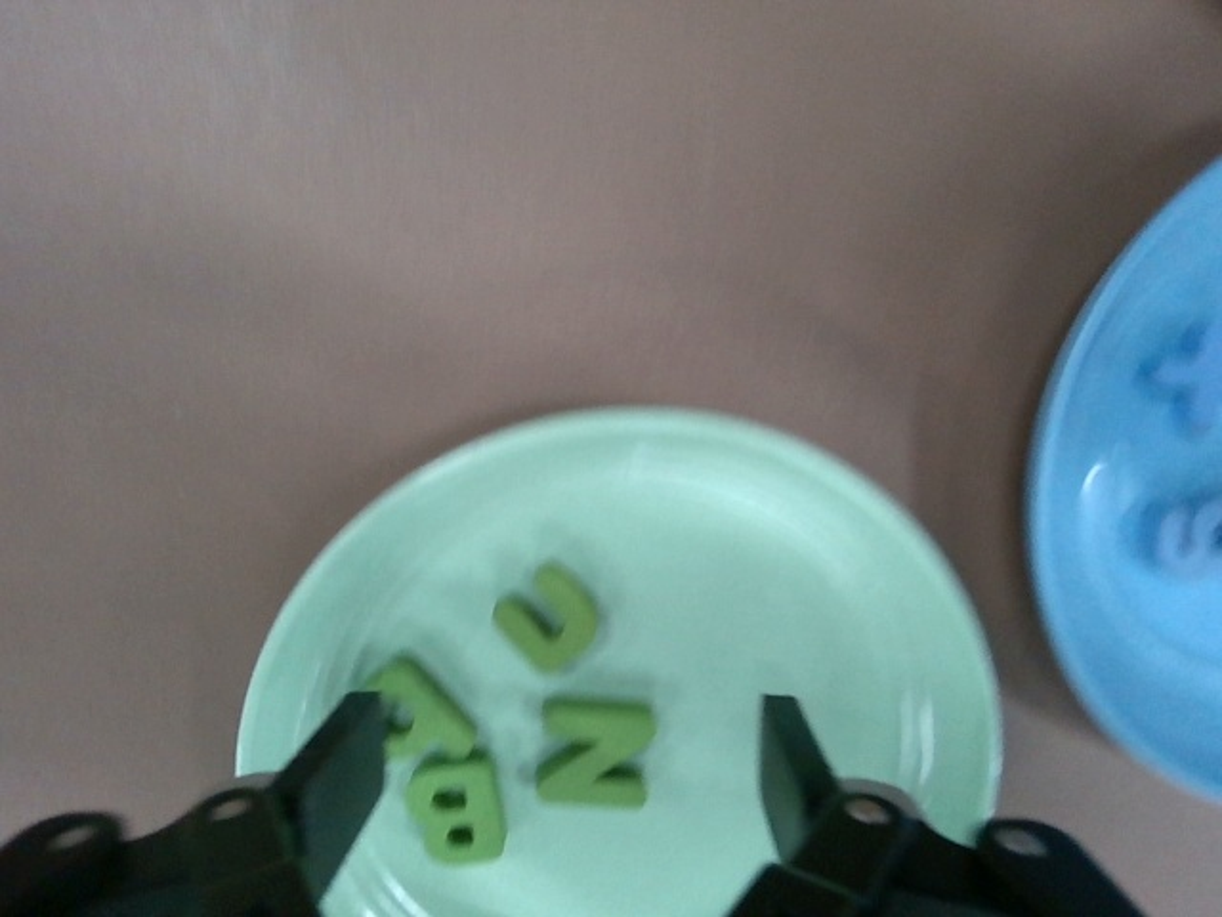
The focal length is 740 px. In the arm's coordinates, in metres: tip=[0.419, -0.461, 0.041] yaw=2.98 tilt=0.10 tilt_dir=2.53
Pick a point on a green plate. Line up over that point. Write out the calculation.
Green plate: pixel (749, 568)
Where the gripper would land: (566, 669)
Error right in the picture ≈ 0.051 m
Error up in the picture ≈ 0.028 m
Picture right, in the arm's axes = (cos(yaw), sin(yaw)) = (cos(2.98), sin(2.98)) = (-0.987, 0.161)
Picture up, in the arm's axes = (-sin(yaw), cos(yaw)) = (-0.161, -0.987)
Move = error right × picture right + error up × picture up = 0.051 × (-0.987, 0.161) + 0.028 × (-0.161, -0.987) = (-0.055, -0.019) m
Target = tip + move = (0.419, -0.461) + (-0.055, -0.019) = (0.364, -0.480) m
Distance to move = √((-0.055)² + (-0.019)²) = 0.058 m
Already lined up (within 0.02 m)? 0.058 ≥ 0.02, so no
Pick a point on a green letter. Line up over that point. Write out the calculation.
Green letter: pixel (608, 730)
Where the gripper would land: (566, 669)
Error right in the picture ≈ 0.011 m
Error up in the picture ≈ -0.015 m
Picture right, in the arm's axes = (cos(yaw), sin(yaw)) = (cos(2.98), sin(2.98)) = (-0.987, 0.161)
Picture up, in the arm's axes = (-sin(yaw), cos(yaw)) = (-0.161, -0.987)
Move = error right × picture right + error up × picture up = 0.011 × (-0.987, 0.161) + (-0.015) × (-0.161, -0.987) = (-0.008, 0.017) m
Target = tip + move = (0.419, -0.461) + (-0.008, 0.017) = (0.411, -0.444) m
Distance to move = √((-0.008)² + 0.017²) = 0.019 m
Already lined up (within 0.02 m)? 0.019 < 0.02, so yes
